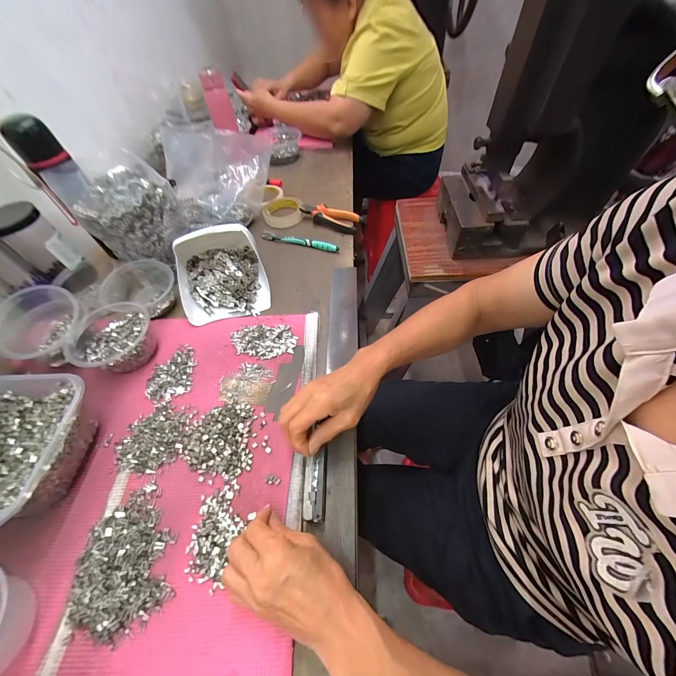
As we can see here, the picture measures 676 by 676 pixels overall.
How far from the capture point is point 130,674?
0.862 feet

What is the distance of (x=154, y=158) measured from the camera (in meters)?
0.794

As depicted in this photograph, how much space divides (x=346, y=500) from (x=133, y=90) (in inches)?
41.91

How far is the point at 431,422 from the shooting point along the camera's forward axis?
0.511 meters

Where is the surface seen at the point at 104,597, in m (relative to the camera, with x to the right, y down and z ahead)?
(-0.235, 0.260, 0.286)

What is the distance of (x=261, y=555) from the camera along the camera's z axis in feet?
0.814

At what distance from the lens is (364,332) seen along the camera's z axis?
3.966 feet

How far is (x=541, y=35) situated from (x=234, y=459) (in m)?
0.699

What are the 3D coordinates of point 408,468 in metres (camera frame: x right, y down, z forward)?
(0.142, 0.263, 0.573)

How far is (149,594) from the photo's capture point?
29.0 cm

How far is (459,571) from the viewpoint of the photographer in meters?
0.423

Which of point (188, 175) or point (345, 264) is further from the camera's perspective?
point (188, 175)

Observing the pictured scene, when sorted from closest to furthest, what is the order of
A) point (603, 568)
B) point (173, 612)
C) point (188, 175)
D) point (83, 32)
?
point (603, 568) < point (173, 612) < point (188, 175) < point (83, 32)

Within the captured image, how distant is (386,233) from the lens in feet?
4.115

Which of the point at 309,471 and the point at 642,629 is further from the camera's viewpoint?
the point at 309,471

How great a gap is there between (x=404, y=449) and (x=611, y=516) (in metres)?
0.354

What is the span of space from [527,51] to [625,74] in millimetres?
136

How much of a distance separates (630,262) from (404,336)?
0.216 meters

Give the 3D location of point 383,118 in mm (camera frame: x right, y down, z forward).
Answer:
(148, -717, 930)

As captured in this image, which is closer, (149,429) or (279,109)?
(149,429)

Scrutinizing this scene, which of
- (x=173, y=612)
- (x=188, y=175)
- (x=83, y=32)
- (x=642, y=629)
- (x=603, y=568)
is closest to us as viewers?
(x=642, y=629)

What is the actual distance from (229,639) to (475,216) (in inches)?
28.09

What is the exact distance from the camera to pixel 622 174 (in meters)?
0.503
